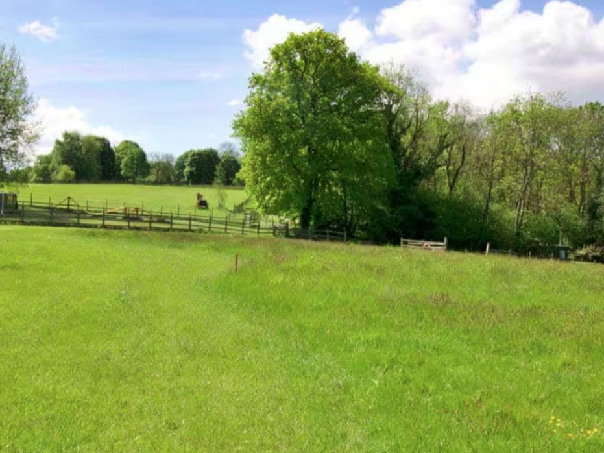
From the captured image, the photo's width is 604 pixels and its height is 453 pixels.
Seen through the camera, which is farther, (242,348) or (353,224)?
(353,224)

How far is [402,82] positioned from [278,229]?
18686mm

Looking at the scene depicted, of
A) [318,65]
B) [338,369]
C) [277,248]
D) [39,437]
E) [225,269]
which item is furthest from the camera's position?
[318,65]

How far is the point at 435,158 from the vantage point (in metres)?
45.7

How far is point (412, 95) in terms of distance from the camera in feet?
150

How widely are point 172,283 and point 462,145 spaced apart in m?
38.6

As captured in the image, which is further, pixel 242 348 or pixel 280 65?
pixel 280 65

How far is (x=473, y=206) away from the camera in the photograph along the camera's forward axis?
4480 centimetres

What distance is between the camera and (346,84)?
3887 centimetres

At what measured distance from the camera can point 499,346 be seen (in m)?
9.29

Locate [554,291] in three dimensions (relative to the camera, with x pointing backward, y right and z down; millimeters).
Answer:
(-13373, 7156, 1820)

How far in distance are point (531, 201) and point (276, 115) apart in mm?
29866

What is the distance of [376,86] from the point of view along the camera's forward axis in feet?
131

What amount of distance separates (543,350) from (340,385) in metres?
4.07

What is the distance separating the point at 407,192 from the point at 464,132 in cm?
977

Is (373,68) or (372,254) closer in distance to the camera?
(372,254)

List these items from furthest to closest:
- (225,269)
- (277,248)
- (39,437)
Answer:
1. (277,248)
2. (225,269)
3. (39,437)

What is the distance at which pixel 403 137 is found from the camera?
47.1 metres

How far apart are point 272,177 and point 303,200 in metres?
3.39

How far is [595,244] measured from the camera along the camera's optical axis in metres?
42.1

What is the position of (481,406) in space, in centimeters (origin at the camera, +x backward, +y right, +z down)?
(-683, 259, 258)

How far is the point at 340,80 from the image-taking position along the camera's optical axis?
38434mm

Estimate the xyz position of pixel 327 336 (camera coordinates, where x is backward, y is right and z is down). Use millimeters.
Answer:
(-10513, 581, 2433)
